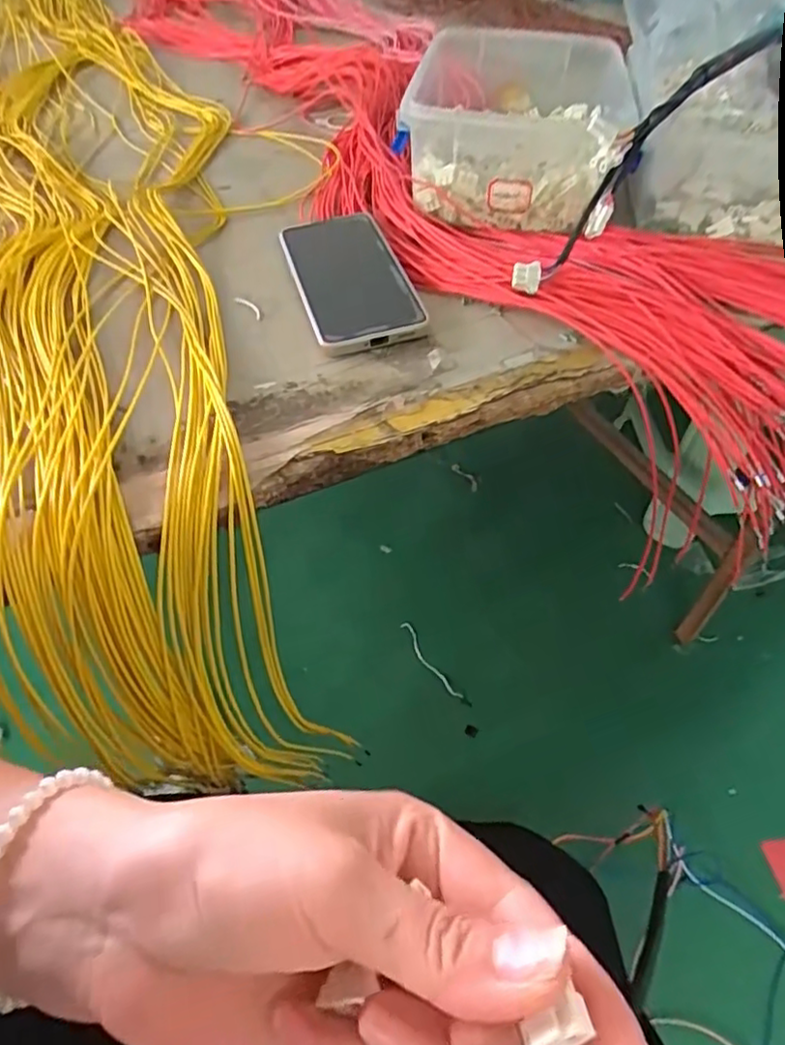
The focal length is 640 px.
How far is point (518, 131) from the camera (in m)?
0.492
